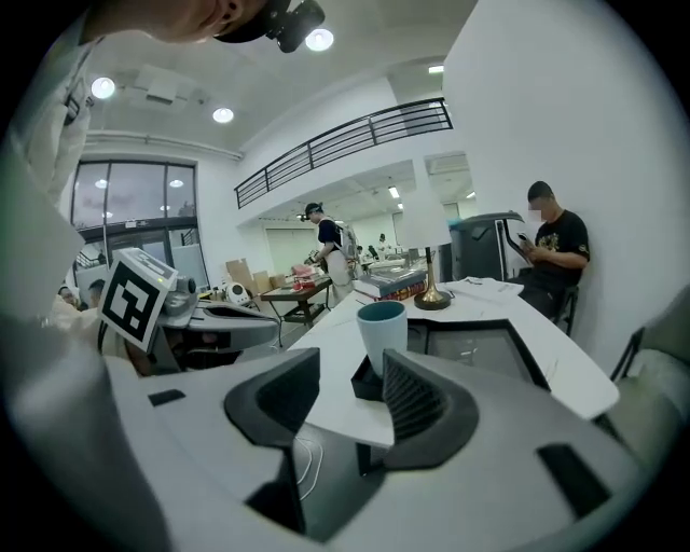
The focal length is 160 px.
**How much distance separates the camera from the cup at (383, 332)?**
214 millimetres.

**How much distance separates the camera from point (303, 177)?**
3335 millimetres.

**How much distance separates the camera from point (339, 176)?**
3013 millimetres.

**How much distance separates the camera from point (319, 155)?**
3166 millimetres.

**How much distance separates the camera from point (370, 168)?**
2726 millimetres.

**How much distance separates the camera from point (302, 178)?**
3354 millimetres.

